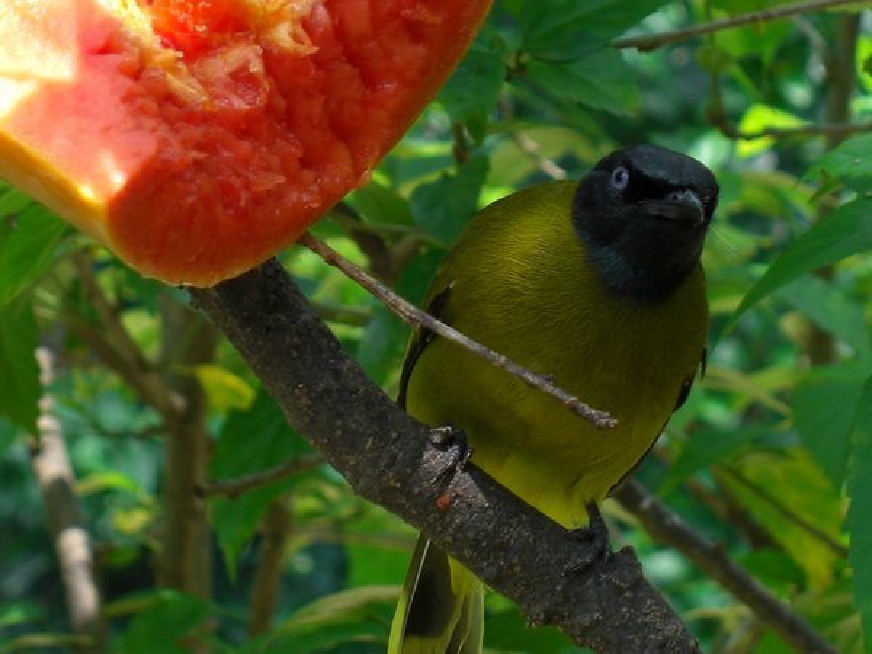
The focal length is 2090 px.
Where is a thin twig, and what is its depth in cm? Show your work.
Position in the image: (454, 334)
Edges: (300, 241), (611, 428)
Apparent size = √((611 - 300)² + (428 - 241)²) = 363 px
True size ≈ 6.7 cm
Depth = focal length × true size / apparent size = 2090 × 6.7 / 363 = 38.6 cm
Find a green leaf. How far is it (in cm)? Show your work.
Position in the image: (244, 458)
Edges: (230, 574), (269, 397)
Apparent size = √((269 - 230)² + (574 - 397)²) = 181 px
True size ≈ 5.0 cm
Depth = focal length × true size / apparent size = 2090 × 5.0 / 181 = 57.7 cm
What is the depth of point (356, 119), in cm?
42.4
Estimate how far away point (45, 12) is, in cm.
40.5
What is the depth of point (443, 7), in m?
0.418
